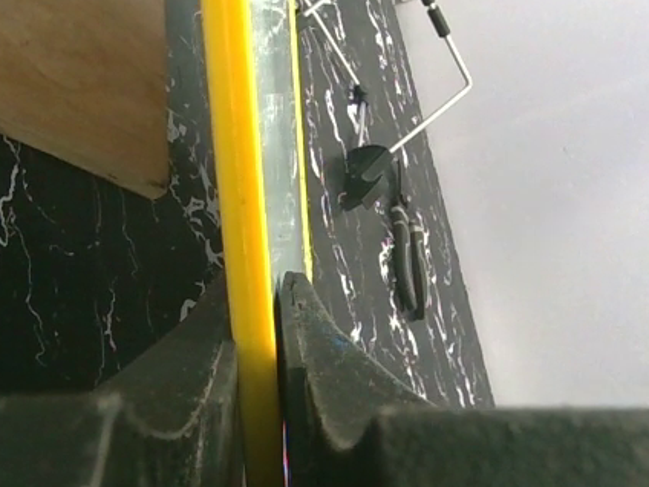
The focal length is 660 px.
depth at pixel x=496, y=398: 0.855 m.
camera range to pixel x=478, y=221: 0.893 m.
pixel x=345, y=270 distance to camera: 0.533 m.
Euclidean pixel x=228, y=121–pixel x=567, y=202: 0.820 m.
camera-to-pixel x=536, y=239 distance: 0.855 m.
